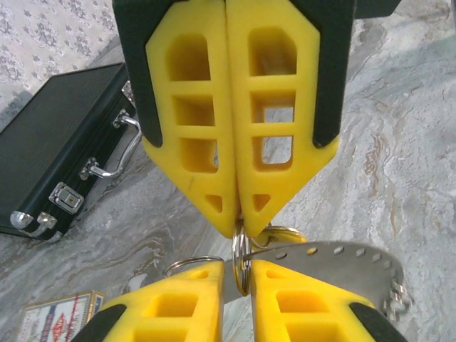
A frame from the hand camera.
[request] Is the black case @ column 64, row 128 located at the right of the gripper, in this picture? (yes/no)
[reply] No.
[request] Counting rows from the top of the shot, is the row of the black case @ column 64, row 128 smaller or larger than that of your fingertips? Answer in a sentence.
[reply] The row number is smaller for the black case @ column 64, row 128.
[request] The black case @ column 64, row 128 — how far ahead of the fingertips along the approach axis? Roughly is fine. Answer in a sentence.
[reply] Along where the gripper points, the separation between its tips and the black case @ column 64, row 128 is 30 cm.
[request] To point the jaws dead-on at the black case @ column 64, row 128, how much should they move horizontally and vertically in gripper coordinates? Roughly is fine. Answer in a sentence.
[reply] The in-plane displacement from the gripper axis to the black case @ column 64, row 128 amounts to 24 cm to the left and 4 cm down.
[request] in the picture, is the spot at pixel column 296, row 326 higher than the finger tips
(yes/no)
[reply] No.
